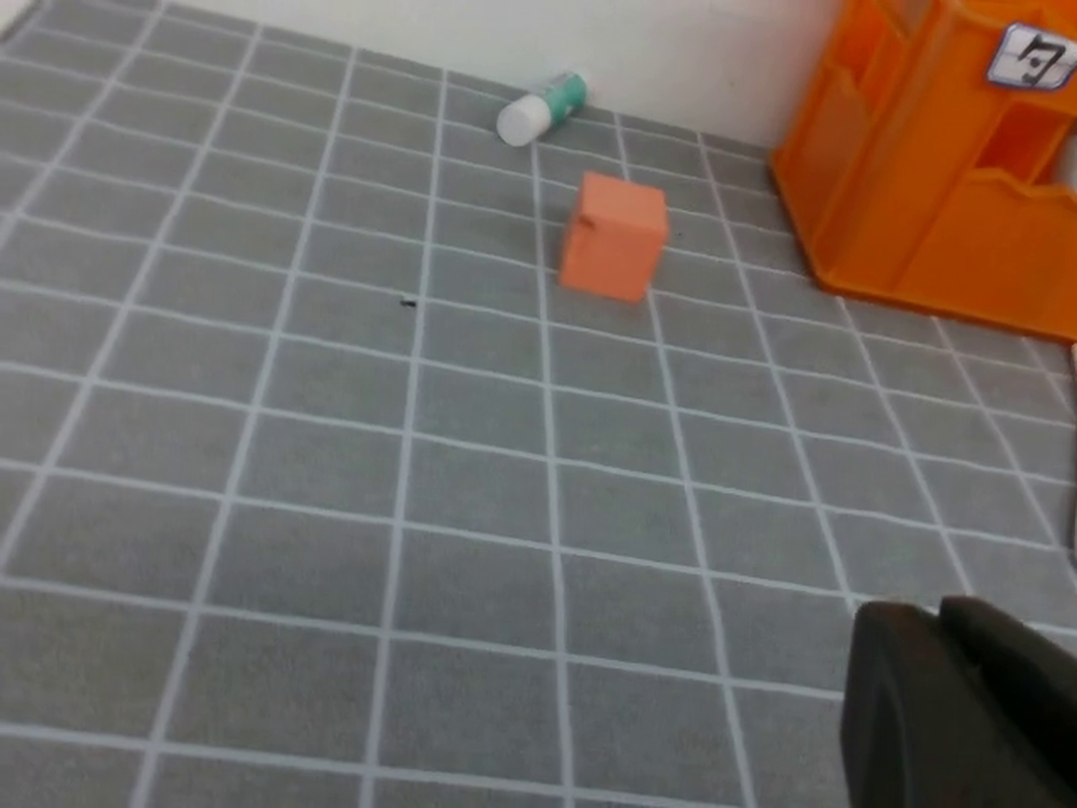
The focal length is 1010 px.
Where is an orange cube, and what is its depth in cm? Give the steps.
Pixel: (618, 228)
Edge pixels: (600, 295), (630, 183)
Apparent span = sqrt((630 - 600)**2 + (295 - 183)**2) = 116 px
Physical span ~ 4.9 cm
Distance = focal length * physical span / apparent span = 1010 * 4.9 / 116 = 42.7 cm
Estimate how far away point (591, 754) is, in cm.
26.9
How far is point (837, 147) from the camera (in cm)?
50.0
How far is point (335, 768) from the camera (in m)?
0.248
